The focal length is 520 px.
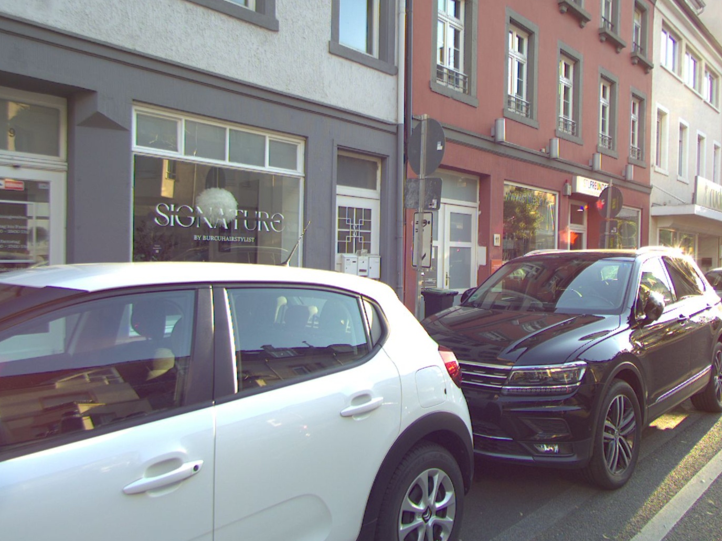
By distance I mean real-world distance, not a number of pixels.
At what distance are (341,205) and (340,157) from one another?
0.70m

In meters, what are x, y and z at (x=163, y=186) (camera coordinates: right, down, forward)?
(-4.29, -1.76, 11.34)

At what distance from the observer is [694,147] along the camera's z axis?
64.8 ft

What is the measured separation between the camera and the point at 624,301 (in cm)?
401

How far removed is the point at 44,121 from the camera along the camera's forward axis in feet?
18.5

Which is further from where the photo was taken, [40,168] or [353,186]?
[353,186]

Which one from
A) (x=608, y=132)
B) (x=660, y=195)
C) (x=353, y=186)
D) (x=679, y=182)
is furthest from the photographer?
(x=679, y=182)

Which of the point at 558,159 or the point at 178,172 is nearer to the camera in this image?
the point at 178,172

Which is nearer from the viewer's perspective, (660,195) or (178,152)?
(178,152)

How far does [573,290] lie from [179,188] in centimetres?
864

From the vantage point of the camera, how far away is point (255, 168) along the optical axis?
6867mm

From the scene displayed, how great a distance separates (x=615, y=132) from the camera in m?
14.7

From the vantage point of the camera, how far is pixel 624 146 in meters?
15.0

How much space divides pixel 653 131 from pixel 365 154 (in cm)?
1269

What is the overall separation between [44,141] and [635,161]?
580 inches

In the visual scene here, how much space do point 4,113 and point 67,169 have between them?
2.49 ft

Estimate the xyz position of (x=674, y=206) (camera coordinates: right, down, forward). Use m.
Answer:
(9.98, -1.96, 16.42)

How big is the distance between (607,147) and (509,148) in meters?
5.04

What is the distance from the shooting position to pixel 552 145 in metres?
11.9

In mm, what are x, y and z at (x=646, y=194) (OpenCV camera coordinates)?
(9023, -2313, 16328)

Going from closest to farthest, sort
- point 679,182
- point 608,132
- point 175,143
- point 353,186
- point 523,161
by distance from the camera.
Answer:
1. point 175,143
2. point 353,186
3. point 523,161
4. point 608,132
5. point 679,182

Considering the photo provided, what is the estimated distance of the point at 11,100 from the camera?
552 centimetres

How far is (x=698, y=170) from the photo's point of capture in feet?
66.1
